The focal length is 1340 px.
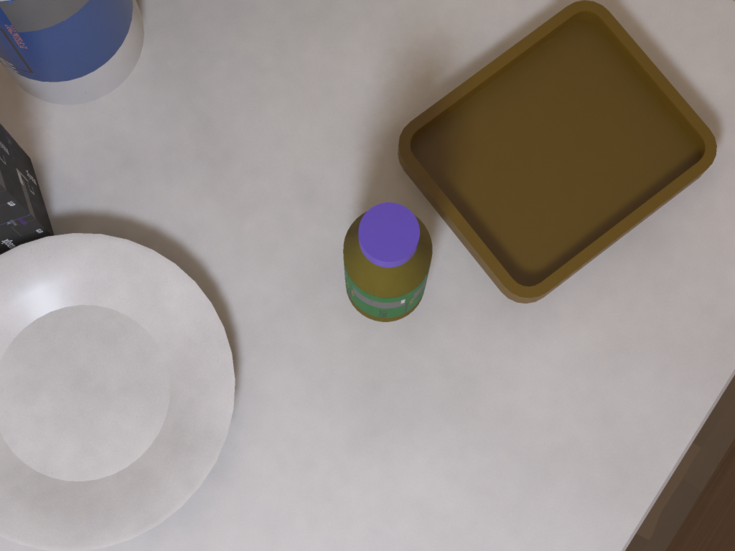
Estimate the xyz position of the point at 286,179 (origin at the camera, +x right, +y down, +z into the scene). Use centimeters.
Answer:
(-4.8, -5.7, 79.1)

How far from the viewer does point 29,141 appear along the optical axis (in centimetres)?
79.5

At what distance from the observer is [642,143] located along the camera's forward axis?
31.18 inches

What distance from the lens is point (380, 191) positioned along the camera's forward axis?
2.589ft

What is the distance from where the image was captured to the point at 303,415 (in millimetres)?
763

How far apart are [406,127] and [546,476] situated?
0.216 metres

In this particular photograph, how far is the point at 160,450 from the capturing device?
0.752m

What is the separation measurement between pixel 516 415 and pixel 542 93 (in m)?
0.193

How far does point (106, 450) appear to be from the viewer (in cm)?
75.5

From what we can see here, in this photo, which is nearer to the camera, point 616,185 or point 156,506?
point 156,506

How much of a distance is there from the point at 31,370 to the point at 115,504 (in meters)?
0.092

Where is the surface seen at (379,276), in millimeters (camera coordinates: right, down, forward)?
(6, 1, 674)

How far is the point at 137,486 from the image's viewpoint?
2.444 feet

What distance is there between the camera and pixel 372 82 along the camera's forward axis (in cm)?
80.3

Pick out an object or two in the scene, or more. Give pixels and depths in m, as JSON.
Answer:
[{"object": "plate", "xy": [104, 391], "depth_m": 0.761}]

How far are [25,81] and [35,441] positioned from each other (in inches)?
8.14

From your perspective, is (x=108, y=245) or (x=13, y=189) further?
(x=108, y=245)
